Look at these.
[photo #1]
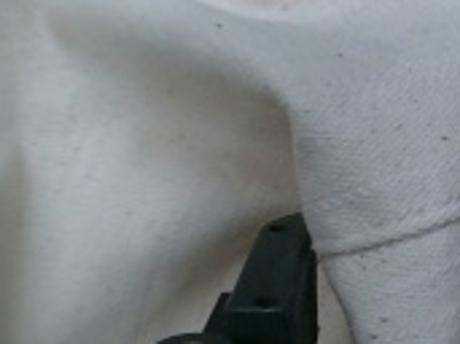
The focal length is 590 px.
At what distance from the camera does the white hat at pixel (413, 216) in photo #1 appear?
81 mm.
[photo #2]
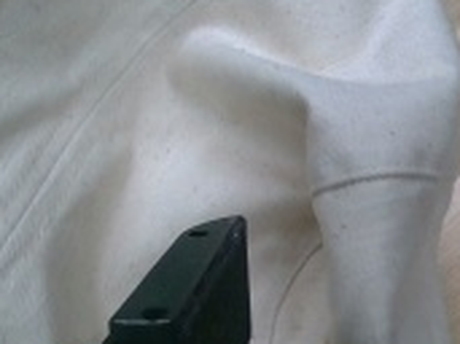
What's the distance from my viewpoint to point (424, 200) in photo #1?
81 mm from the camera.
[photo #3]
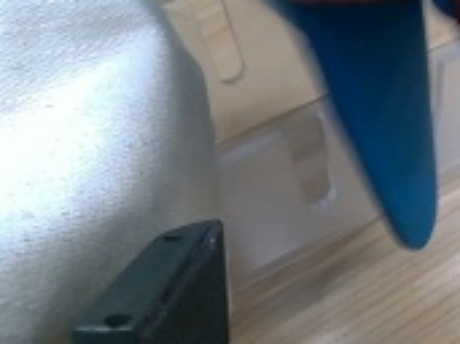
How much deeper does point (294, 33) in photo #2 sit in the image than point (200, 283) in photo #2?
Just about 85 mm.
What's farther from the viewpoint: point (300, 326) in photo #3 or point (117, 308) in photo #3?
Looks like point (300, 326) in photo #3.
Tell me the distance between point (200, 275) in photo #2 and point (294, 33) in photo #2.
Estimated: 101 mm.
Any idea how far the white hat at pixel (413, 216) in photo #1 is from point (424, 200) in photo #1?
It's about 3 mm.
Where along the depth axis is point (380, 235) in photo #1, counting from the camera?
Point (380, 235) in photo #1 sits about 82 mm away.
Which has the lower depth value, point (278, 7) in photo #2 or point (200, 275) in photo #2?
point (200, 275) in photo #2
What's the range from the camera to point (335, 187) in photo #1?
About 86 mm.
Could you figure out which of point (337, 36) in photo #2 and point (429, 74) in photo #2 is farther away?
I'd go with point (337, 36) in photo #2.
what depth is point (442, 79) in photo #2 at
That's 132 mm.
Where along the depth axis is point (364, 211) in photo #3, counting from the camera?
About 198 mm.
